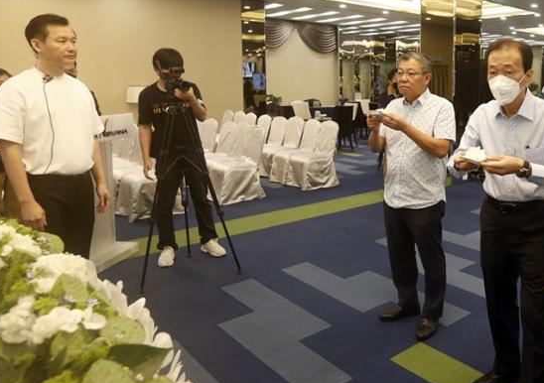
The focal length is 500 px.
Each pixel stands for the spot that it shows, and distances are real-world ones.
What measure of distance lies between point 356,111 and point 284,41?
13.4 ft

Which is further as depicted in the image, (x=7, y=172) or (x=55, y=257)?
(x=7, y=172)

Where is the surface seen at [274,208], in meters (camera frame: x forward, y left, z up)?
(6.17, -0.03, -0.22)

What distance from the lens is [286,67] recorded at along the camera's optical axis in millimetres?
15878

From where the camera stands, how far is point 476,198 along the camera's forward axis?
21.2ft

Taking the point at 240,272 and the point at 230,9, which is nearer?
the point at 240,272

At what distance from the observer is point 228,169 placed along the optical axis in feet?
21.2

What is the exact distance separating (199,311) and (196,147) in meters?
1.33

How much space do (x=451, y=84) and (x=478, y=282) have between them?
16.3 feet

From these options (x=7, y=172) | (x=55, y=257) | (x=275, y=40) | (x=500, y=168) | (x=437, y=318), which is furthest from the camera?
(x=275, y=40)

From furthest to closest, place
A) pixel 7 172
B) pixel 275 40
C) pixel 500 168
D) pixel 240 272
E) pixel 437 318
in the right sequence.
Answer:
pixel 275 40, pixel 240 272, pixel 437 318, pixel 7 172, pixel 500 168

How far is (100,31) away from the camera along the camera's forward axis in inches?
383

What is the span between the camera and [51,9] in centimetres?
906

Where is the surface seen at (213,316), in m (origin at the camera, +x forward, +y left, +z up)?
(3.27, 0.38, -0.82)

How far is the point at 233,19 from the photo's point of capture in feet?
38.1

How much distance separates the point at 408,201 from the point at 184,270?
2104 millimetres

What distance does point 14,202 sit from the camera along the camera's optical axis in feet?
9.85

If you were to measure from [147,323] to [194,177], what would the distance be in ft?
10.4

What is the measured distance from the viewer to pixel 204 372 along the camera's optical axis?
261 centimetres

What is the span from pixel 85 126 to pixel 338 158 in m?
7.94

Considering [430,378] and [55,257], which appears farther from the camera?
[430,378]

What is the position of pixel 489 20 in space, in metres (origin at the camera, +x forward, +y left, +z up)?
(15.63, -6.88, 5.41)

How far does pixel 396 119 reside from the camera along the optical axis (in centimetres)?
252
